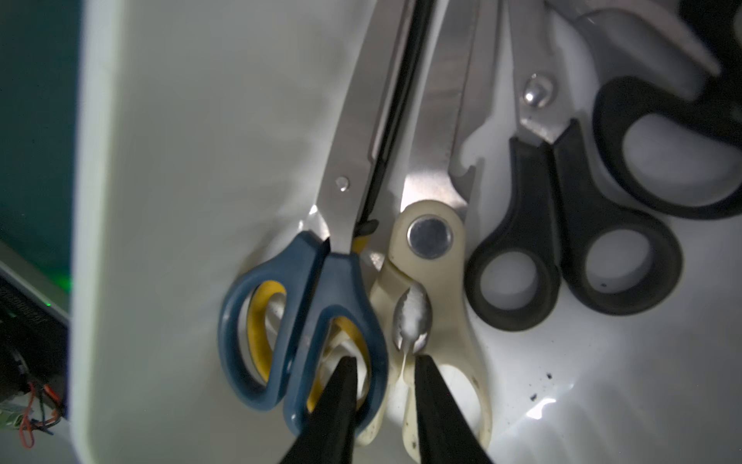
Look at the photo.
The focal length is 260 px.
distance from fingertips to the black scissors at (552, 181): 0.09 meters
the blue scissors at (315, 269) horizontal side vs hand: Left
